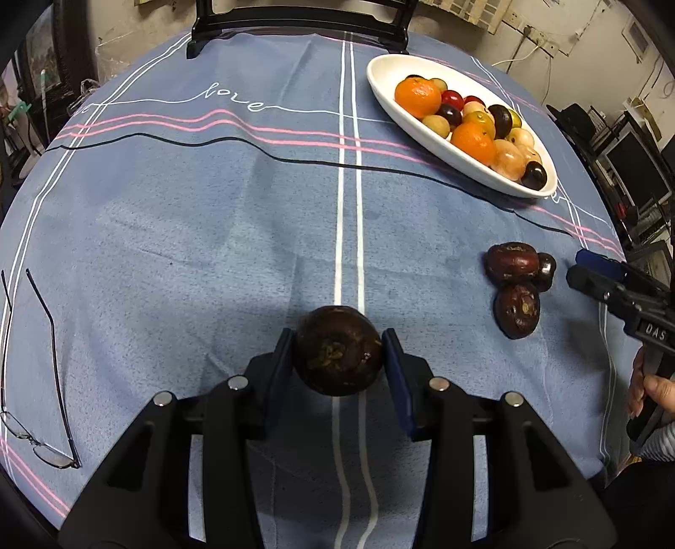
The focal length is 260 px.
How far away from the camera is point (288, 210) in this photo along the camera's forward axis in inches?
6.30

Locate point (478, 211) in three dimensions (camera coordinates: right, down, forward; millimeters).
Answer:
(120, -49, 195)

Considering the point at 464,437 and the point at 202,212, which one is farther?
the point at 202,212

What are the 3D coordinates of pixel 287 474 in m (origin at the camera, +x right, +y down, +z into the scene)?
(-0.024, 0.101, 0.096)

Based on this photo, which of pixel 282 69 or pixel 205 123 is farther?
pixel 282 69

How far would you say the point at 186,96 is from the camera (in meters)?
0.19

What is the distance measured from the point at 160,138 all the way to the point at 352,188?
0.17 m

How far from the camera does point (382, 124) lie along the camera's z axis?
8.56 inches

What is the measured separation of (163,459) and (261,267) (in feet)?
0.36

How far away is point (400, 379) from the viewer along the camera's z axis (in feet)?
0.27

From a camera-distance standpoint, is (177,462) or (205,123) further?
(205,123)

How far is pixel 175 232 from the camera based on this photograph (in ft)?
0.45

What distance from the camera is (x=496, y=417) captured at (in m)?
0.06

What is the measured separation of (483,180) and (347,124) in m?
0.13

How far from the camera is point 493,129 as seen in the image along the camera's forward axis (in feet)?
0.66

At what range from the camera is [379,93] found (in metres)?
0.19
